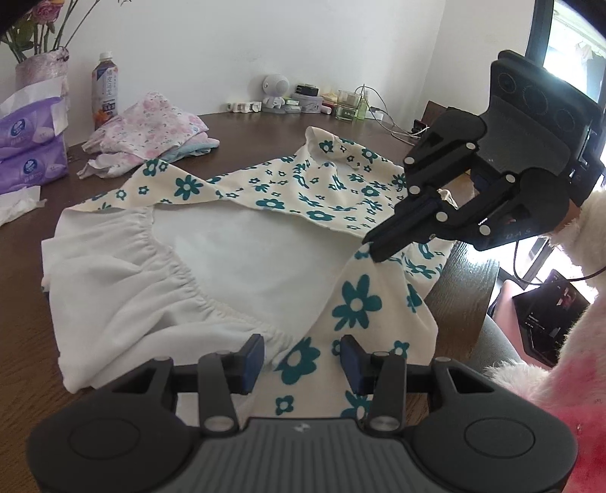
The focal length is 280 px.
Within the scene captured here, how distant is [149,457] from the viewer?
44 mm

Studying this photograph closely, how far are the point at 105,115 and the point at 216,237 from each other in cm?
49.6

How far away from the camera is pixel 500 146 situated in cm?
15.3

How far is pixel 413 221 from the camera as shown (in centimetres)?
15.8

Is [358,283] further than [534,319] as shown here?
No

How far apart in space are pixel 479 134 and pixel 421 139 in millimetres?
49

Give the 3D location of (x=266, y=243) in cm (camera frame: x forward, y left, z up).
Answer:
(27.1, 3.5, 3.0)

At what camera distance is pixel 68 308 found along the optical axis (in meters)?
0.16

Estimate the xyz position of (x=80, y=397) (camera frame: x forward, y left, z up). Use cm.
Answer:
(12.8, 14.6, -8.0)

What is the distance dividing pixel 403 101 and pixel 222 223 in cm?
163.5

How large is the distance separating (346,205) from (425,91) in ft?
5.69

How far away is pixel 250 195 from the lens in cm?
32.2

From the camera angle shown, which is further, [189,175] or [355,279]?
[189,175]

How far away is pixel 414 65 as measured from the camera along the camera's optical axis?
4.059 ft

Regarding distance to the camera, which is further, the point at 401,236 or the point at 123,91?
the point at 123,91

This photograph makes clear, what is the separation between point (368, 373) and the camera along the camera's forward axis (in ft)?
0.33

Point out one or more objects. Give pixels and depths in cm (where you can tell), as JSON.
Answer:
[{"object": "brown table", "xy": [23, 273]}, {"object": "drink bottle", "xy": [104, 95], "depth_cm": 39.7}]

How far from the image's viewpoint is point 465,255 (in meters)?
0.34
